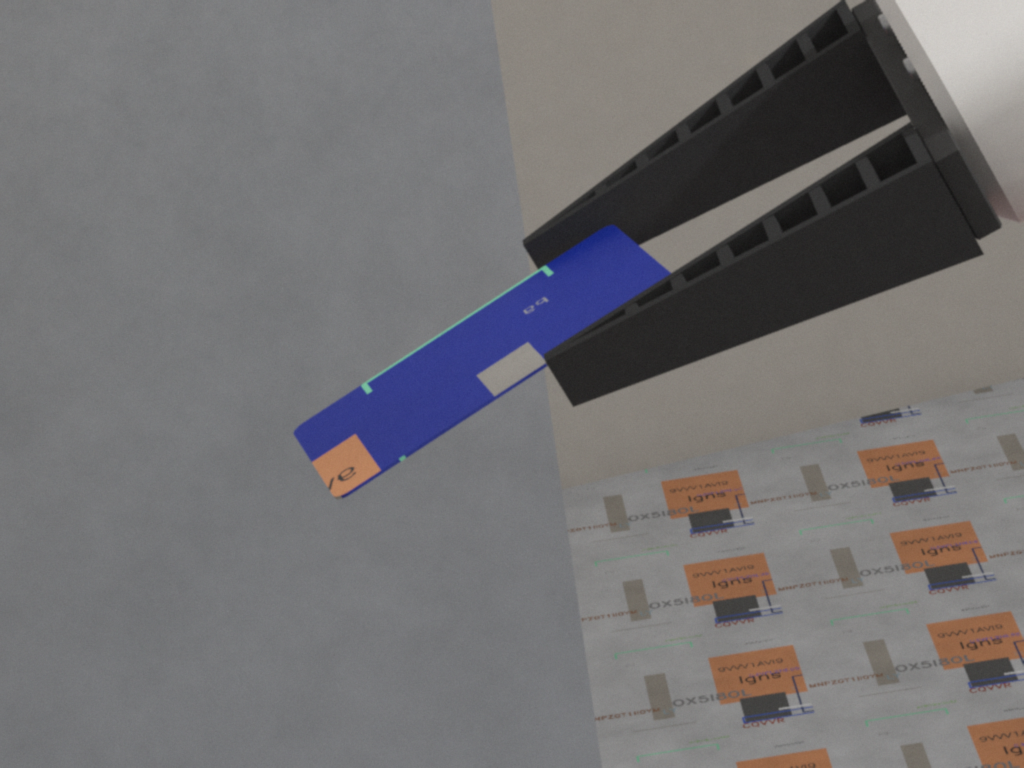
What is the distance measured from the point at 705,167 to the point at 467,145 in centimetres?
127.1

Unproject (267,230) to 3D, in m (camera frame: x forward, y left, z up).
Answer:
(2.092, 0.141, 0.089)

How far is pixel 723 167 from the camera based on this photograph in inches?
32.07

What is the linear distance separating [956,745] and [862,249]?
2.23 metres

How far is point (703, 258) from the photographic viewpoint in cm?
74.6

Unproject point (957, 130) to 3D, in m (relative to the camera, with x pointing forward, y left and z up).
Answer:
(0.734, -0.090, 0.051)

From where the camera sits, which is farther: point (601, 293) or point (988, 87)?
point (601, 293)

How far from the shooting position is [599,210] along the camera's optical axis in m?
0.82

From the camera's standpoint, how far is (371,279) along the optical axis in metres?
2.11

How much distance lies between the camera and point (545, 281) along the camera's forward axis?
0.81m

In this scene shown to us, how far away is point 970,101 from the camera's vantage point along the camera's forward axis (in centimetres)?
73.1

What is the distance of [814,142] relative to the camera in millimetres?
814

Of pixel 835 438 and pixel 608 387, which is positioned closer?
pixel 608 387

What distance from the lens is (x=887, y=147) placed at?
740 mm

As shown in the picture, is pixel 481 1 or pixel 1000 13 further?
pixel 481 1

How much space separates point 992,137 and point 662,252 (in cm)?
269.1

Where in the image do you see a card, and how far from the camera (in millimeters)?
(473, 361), 790 millimeters
